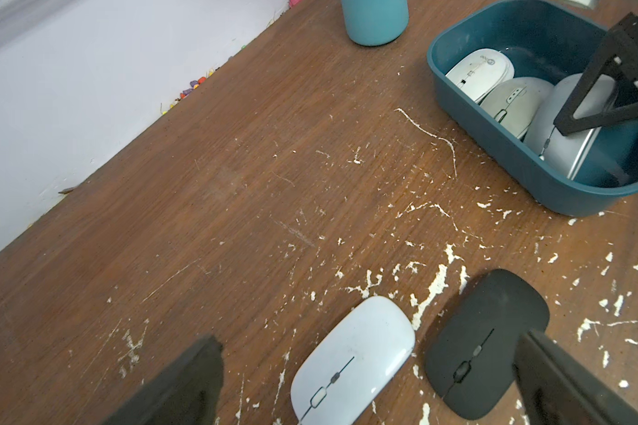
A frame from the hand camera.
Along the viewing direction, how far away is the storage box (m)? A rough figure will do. Maybe 0.28m.
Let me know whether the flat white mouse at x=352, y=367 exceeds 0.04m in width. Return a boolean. True
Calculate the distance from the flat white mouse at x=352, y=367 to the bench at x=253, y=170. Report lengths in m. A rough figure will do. roughly 0.25m
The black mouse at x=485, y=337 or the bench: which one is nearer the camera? The closer one is the black mouse.
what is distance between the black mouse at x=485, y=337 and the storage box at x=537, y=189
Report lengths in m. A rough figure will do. Around 0.13m, point to point.
